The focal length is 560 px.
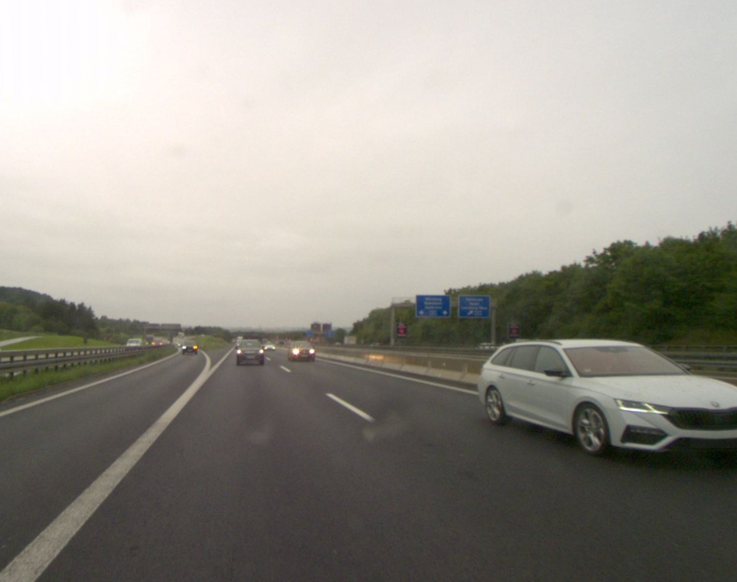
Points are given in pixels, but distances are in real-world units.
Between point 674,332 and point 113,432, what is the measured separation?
6700cm

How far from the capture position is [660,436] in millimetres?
8533

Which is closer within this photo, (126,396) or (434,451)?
(434,451)

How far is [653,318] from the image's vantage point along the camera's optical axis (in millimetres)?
67611

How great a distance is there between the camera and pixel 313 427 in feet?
34.1

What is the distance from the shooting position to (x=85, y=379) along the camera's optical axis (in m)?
21.8

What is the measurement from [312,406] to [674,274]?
198 feet

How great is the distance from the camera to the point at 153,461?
282 inches

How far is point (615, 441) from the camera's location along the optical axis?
8.29 metres

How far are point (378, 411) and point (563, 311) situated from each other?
256ft

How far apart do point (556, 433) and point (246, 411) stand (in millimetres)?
6621

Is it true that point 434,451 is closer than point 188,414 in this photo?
Yes

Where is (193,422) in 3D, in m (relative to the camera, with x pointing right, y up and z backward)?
(-3.62, -2.66, -10.76)

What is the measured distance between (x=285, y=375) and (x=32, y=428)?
49.1ft

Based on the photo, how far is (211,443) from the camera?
8.60m

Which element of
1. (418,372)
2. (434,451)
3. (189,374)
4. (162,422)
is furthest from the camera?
(189,374)

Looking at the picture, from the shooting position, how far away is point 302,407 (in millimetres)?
13325

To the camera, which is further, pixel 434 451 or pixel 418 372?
pixel 418 372

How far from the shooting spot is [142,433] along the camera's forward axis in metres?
9.35

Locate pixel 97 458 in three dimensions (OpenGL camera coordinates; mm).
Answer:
(-3938, -2408, -7295)

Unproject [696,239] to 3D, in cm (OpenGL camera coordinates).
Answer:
(3432, 508, -7284)

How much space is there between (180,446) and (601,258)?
84159mm

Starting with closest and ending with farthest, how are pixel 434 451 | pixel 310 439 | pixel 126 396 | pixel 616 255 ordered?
pixel 434 451 < pixel 310 439 < pixel 126 396 < pixel 616 255
